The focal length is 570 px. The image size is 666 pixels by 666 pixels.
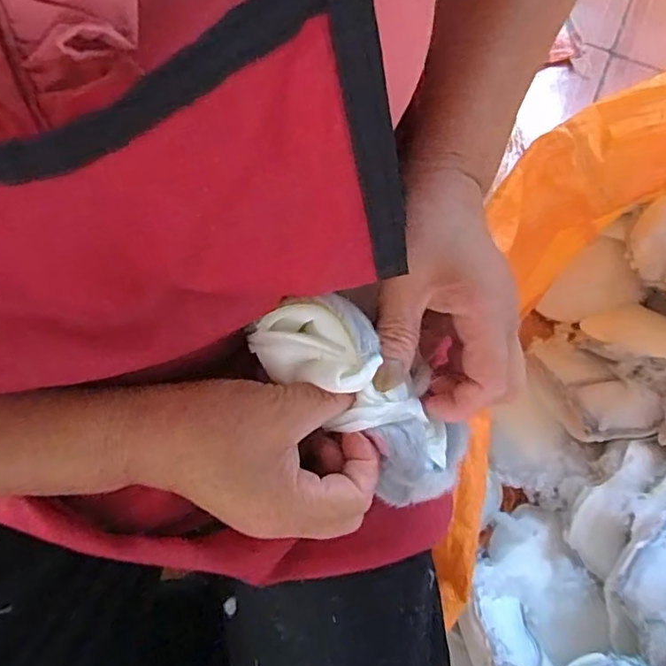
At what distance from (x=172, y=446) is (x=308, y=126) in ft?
0.51

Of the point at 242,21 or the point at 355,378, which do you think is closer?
the point at 242,21

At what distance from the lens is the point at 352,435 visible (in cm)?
29.6

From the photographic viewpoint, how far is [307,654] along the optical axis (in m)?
0.33

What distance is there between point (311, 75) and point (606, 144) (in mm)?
473

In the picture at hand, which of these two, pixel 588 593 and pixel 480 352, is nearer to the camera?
pixel 480 352

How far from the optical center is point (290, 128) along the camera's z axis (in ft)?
0.55

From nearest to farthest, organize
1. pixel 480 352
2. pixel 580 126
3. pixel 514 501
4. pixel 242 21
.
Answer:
pixel 242 21, pixel 480 352, pixel 580 126, pixel 514 501

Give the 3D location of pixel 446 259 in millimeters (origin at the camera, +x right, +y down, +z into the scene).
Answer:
(56, -36, 284)

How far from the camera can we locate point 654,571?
0.55 metres

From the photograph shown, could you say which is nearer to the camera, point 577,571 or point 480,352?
point 480,352

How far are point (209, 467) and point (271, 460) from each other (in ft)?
0.09

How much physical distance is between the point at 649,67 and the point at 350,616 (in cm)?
99.5

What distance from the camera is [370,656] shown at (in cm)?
33.3

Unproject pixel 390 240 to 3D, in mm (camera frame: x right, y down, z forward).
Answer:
(21, -34, 210)

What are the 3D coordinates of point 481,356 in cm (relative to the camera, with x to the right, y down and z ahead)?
(7.4, 1.2, 28.4)

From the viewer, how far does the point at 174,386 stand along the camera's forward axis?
270mm

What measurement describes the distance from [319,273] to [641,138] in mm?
446

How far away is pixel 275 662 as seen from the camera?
336mm

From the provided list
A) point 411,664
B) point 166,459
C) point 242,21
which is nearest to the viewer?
point 242,21

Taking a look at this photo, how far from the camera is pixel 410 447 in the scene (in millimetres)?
288

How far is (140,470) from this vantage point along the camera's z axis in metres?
0.26

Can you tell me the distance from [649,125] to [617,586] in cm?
44.2
